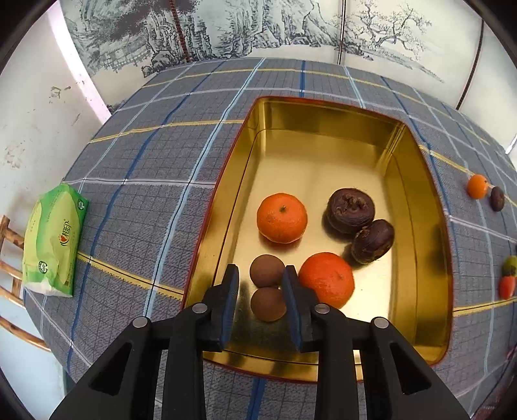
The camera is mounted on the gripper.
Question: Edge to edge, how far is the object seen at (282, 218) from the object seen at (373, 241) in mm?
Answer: 37

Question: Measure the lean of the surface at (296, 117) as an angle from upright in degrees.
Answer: 1

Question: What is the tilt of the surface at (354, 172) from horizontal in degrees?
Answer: 2

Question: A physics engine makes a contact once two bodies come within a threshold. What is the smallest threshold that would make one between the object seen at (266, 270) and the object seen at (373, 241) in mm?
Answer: 51

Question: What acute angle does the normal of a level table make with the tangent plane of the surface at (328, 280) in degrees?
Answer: 83

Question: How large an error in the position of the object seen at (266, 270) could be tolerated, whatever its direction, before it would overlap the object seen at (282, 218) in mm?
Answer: 13

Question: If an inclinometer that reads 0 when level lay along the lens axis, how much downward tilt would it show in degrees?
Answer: 59

